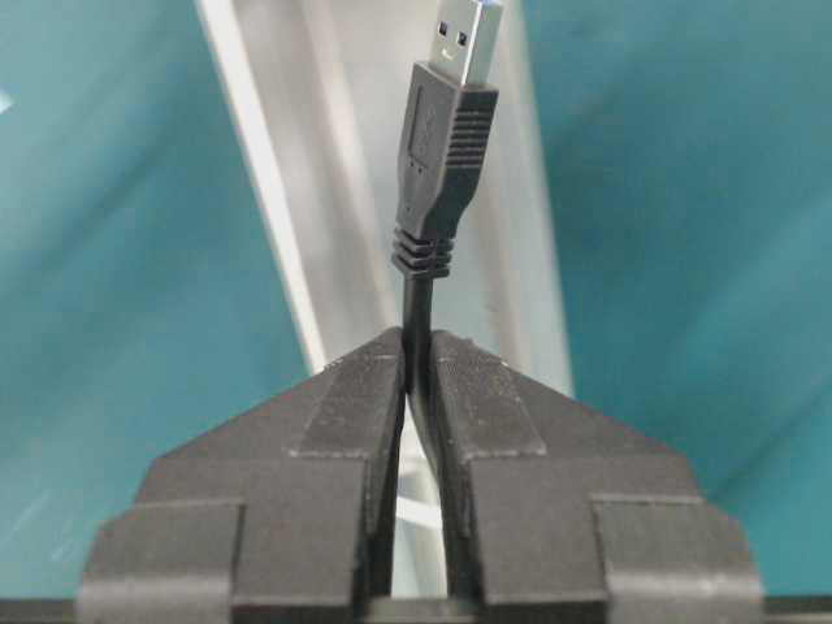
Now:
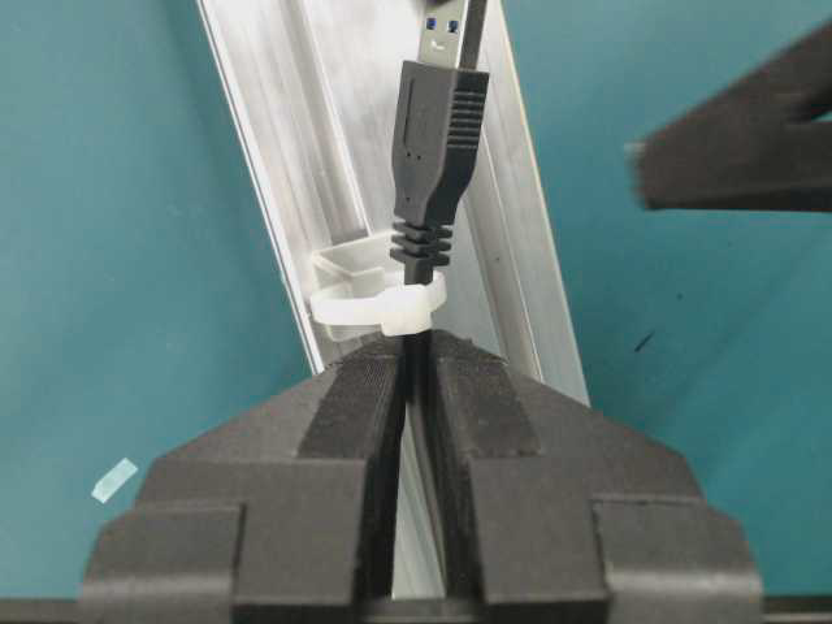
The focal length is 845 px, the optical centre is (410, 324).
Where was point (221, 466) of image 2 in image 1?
on the gripper
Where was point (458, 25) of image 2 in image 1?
moved
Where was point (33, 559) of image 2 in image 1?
out of view
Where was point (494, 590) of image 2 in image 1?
on the gripper
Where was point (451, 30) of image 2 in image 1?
moved
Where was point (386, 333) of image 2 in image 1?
moved
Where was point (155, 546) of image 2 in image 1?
on the gripper
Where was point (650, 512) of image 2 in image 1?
on the gripper
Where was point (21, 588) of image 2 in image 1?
out of view
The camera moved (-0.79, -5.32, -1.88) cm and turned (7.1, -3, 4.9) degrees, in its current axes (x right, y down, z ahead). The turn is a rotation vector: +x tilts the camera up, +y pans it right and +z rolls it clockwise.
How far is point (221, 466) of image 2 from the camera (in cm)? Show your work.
In image 1: it moves with the camera, so can't triangulate
Depth by eye: about 9.1 cm
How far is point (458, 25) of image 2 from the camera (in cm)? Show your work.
In image 1: it moved, so can't triangulate
Depth by eye: about 12.0 cm
